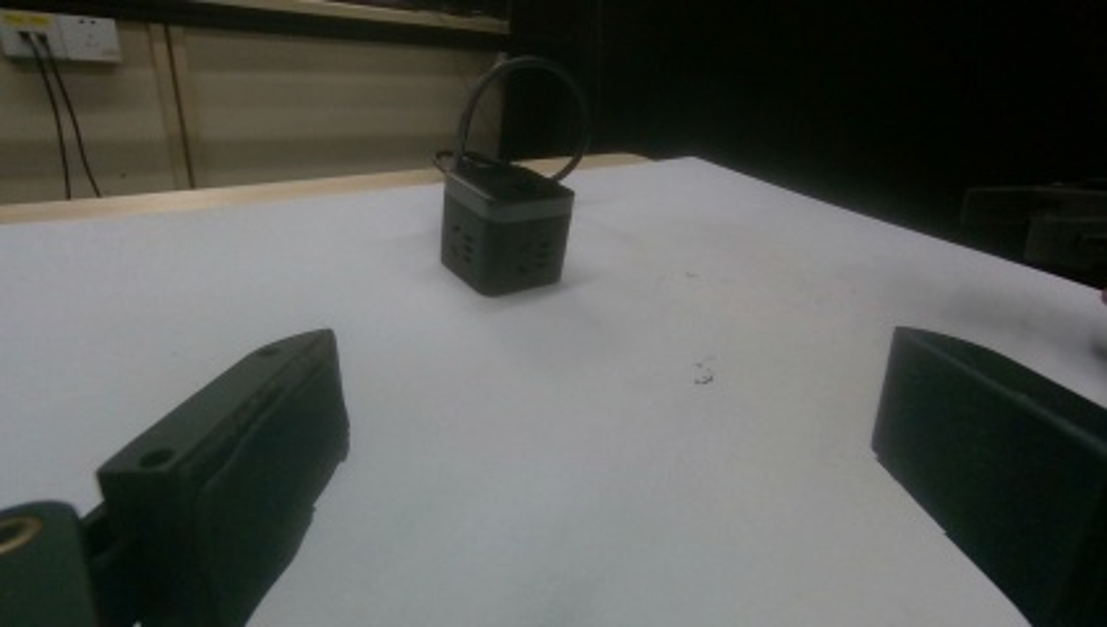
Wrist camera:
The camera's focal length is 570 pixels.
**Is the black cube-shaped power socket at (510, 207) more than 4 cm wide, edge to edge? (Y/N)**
Y

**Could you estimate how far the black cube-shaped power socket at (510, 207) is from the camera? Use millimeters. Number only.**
301

